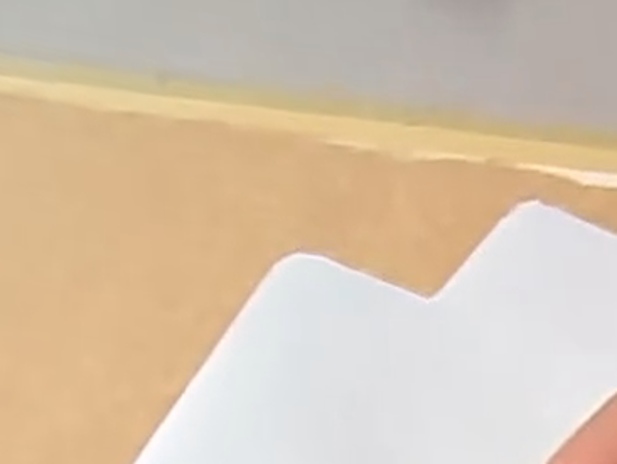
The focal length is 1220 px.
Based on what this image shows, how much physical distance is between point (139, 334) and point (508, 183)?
0.376 feet

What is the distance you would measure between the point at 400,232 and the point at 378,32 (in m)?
0.091

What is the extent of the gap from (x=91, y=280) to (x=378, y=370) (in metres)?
0.088

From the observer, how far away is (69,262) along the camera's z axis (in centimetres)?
35.1

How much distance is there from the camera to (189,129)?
0.377 metres

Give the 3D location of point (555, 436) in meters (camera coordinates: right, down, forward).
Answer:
(0.062, 0.051, 0.303)

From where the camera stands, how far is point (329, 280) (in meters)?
0.336

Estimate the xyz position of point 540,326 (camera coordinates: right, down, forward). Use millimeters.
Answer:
(62, 25, 324)

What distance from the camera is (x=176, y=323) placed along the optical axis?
1.107 ft

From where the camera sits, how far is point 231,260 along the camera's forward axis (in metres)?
0.348

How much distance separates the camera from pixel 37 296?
34.4 cm

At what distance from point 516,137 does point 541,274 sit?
52mm

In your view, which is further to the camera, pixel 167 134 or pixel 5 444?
pixel 167 134

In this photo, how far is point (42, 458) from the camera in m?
0.310

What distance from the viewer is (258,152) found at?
36.9 cm

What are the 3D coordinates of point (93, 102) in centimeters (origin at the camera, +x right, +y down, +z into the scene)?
(-6.7, -4.1, 38.4)

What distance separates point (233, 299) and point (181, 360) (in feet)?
0.078

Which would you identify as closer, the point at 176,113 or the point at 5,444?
the point at 5,444

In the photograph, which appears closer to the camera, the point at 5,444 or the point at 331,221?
the point at 5,444

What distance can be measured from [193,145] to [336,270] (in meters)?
0.066

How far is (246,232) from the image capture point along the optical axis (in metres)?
0.353
